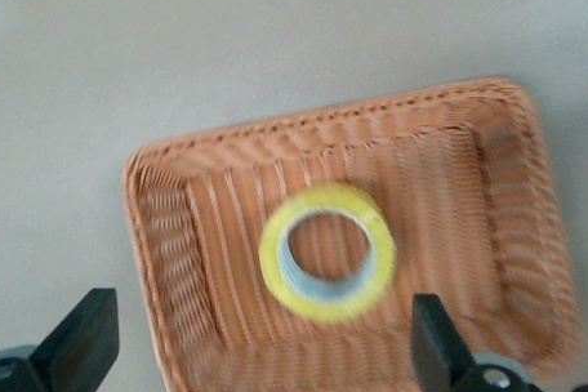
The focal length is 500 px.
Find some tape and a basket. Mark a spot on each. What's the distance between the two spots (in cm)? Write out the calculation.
Tape: at (317, 299), depth ≈ 42.9 cm
Basket: at (450, 157), depth ≈ 45.0 cm
Offset across the image ≈ 17.1 cm
Depth offset = 45.0 − 42.9 = 2.1 cm
Distance = √(offset across the image² + depth offset²) = √(17.1² + 2.1²) = 17.2 cm
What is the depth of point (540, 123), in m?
0.44
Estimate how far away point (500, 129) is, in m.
0.41
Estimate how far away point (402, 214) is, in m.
0.46
